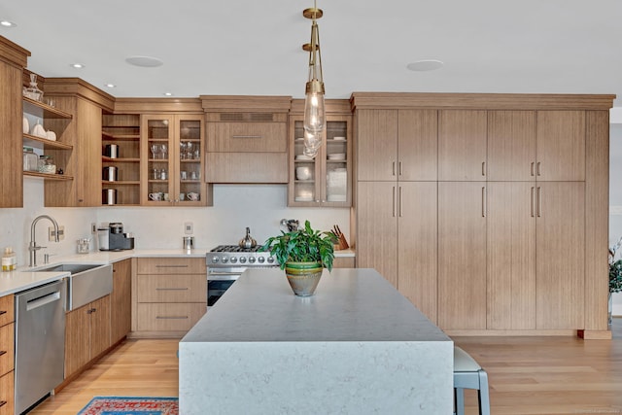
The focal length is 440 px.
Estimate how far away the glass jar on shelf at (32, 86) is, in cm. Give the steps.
Endpoints: (32, 73), (33, 100)
Actual size ~ 21.6 cm
Apparent size = sqrt((33 - 32)**2 + (100 - 73)**2) = 27 px
Depth = focal length * actual size / apparent size = 440 * 21.6 / 27 = 352.0 cm
